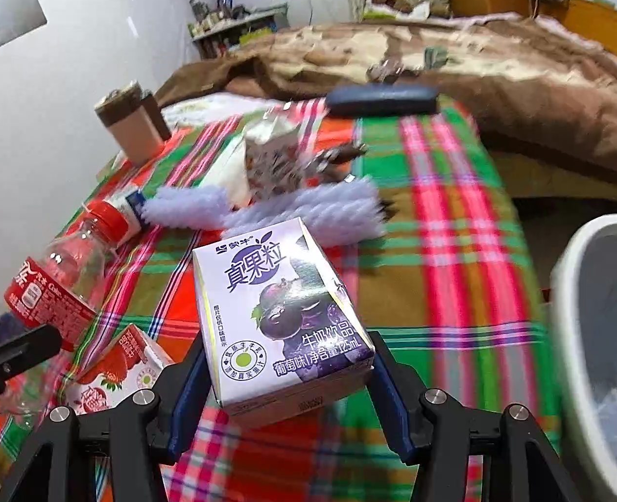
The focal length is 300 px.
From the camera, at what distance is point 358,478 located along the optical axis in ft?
0.350

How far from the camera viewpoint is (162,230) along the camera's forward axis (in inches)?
10.72

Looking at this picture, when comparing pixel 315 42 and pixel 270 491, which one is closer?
pixel 270 491

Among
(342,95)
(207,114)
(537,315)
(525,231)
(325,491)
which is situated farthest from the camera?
(525,231)

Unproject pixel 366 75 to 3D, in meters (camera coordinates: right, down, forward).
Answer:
(0.154, -0.447, 0.666)

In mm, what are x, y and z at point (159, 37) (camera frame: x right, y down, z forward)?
(-987, -1500, 1513)

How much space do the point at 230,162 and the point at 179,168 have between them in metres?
0.153

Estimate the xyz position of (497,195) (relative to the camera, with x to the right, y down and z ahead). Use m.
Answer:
(0.153, -0.045, 0.206)

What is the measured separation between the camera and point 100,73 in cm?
111.0

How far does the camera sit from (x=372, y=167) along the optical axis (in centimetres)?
26.2

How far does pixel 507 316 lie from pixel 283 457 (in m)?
0.141

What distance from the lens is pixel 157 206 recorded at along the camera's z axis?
9.73 inches

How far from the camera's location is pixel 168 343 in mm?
182

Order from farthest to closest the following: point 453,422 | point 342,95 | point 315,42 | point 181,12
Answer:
point 181,12 → point 315,42 → point 342,95 → point 453,422

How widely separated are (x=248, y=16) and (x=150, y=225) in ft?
7.913

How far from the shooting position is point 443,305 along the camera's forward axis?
0.158 meters

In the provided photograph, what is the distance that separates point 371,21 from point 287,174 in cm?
172.1

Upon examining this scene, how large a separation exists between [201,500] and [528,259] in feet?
0.800

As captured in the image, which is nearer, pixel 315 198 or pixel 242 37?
pixel 315 198

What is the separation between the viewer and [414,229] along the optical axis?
0.201 meters

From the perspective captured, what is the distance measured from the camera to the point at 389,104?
0.328 meters

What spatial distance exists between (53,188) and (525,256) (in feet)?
4.887

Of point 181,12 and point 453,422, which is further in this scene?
point 181,12
